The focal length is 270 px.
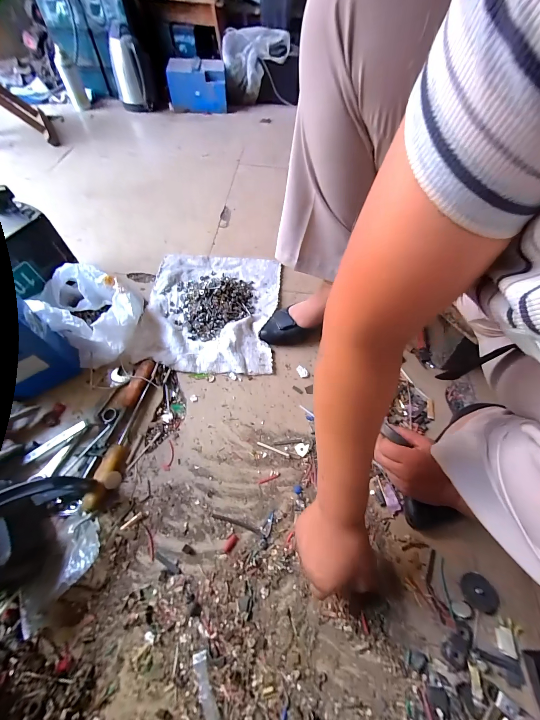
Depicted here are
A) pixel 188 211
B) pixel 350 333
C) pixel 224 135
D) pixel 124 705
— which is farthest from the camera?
pixel 224 135

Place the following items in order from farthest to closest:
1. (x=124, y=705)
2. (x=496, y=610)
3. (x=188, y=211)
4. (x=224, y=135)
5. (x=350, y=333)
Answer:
1. (x=224, y=135)
2. (x=188, y=211)
3. (x=496, y=610)
4. (x=124, y=705)
5. (x=350, y=333)

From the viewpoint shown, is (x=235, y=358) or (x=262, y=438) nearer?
(x=262, y=438)

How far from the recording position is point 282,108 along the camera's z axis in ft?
3.878

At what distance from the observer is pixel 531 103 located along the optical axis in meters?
0.098

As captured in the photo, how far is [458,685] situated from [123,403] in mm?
599

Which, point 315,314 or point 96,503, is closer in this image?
point 96,503

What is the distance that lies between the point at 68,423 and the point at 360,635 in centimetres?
54.1

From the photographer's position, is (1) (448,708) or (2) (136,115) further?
(2) (136,115)

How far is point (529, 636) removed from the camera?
1.136 ft

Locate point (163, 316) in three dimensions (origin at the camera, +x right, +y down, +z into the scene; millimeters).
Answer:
(-230, -95, 575)

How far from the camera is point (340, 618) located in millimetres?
345

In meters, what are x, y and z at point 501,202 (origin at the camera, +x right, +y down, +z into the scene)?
(0.109, -0.074, 0.126)

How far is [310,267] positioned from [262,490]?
386 millimetres

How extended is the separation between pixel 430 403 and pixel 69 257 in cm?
80.3

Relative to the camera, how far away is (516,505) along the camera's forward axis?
189mm

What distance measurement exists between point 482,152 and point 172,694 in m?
0.558

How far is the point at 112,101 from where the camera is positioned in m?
1.144

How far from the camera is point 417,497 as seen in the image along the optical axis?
0.378 metres

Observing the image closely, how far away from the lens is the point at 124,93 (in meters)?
1.054

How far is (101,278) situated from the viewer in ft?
1.676

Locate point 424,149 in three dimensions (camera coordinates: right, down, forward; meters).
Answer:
(0.076, -0.103, 0.131)

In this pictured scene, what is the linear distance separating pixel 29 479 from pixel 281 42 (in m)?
1.677
